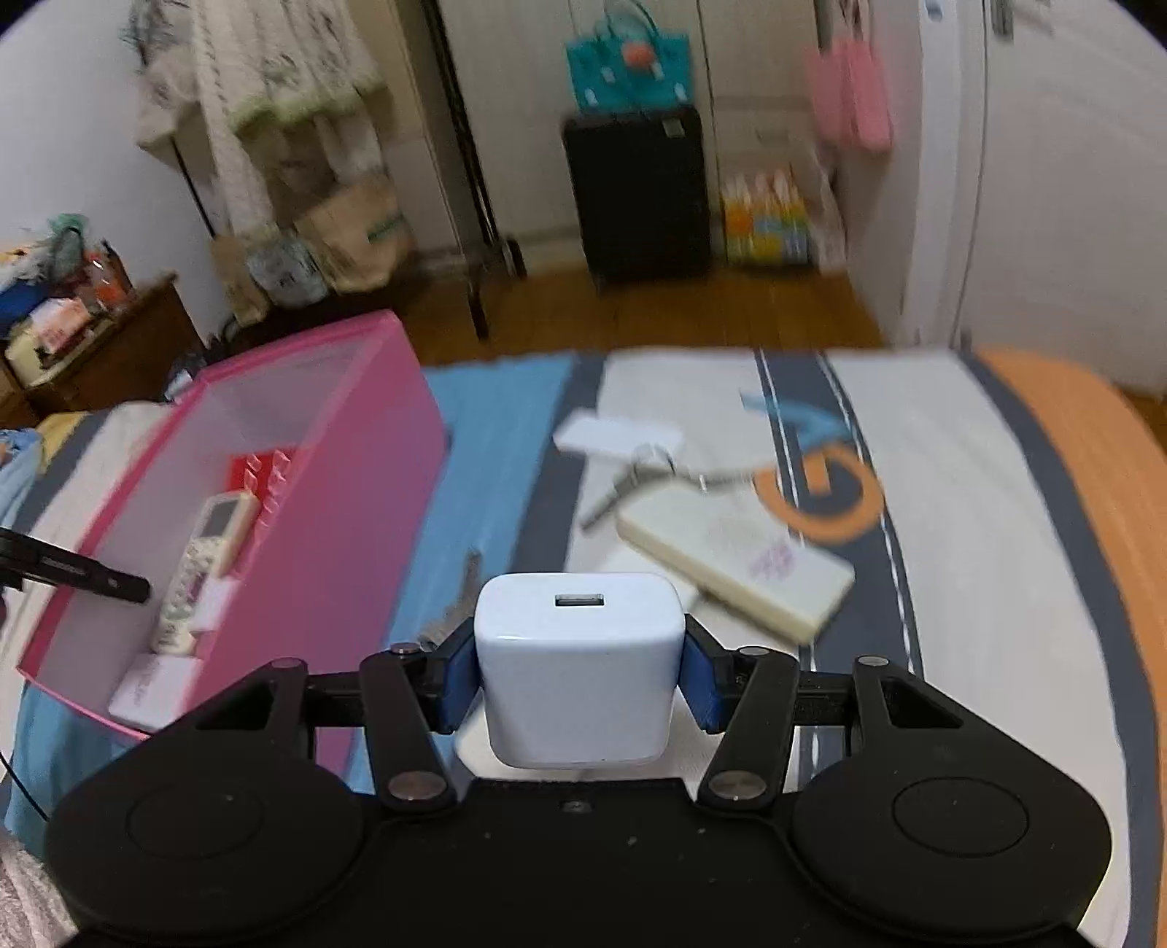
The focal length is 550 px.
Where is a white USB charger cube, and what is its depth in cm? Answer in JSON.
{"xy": [577, 657], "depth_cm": 11.5}
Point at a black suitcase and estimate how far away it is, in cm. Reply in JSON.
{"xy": [639, 197], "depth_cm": 124.8}
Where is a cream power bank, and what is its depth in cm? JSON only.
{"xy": [737, 566], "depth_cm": 24.2}
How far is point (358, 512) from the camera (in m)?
0.267
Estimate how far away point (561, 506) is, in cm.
32.3
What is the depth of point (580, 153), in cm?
116.6
